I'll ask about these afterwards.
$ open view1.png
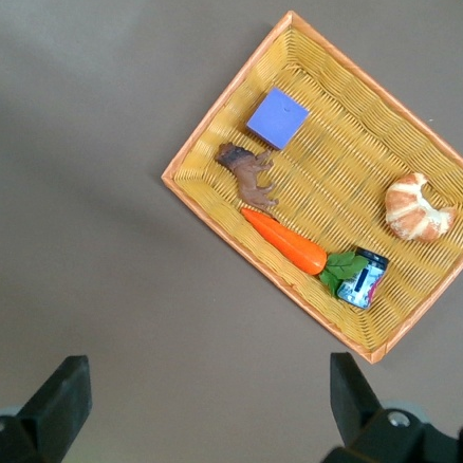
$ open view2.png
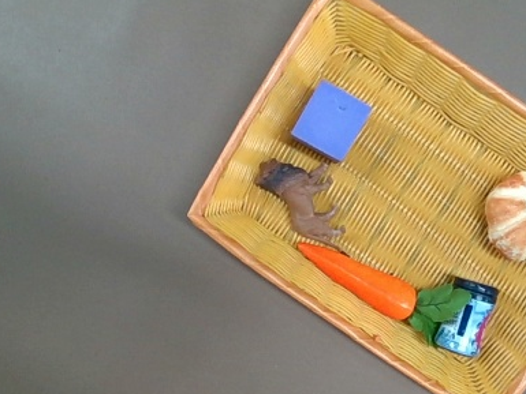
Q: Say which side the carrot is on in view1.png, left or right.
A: right
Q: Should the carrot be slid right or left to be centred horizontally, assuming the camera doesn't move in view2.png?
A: left
